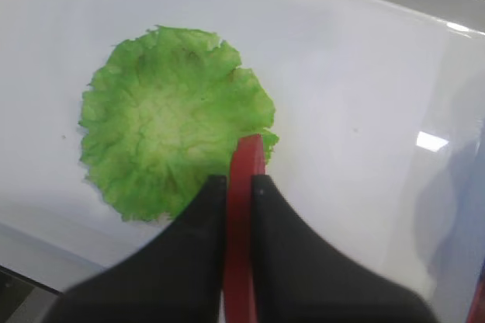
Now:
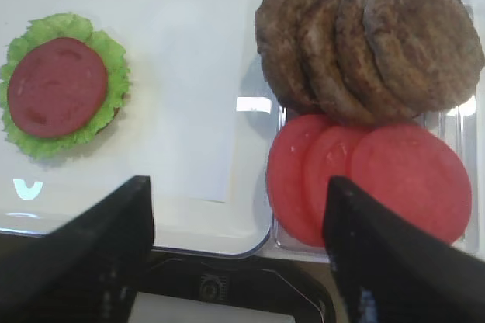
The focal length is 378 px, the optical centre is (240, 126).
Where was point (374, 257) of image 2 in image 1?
on the gripper
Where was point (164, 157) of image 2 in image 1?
hidden
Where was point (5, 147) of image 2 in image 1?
[81, 165]
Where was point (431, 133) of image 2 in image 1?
out of view
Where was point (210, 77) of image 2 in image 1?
[380, 173]
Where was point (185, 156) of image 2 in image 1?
hidden
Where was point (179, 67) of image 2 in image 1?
[342, 146]
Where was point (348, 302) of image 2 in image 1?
on the gripper
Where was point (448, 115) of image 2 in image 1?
out of view
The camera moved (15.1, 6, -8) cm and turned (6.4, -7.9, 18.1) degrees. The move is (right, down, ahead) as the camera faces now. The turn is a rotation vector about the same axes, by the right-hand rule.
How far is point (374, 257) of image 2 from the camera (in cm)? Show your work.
Same point in image 1: it moves with the camera, so can't triangulate
Estimated depth ≈ 8.2 cm
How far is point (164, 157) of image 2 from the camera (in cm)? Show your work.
Same point in image 1: hidden, so can't triangulate
Estimated depth ≈ 29.7 cm
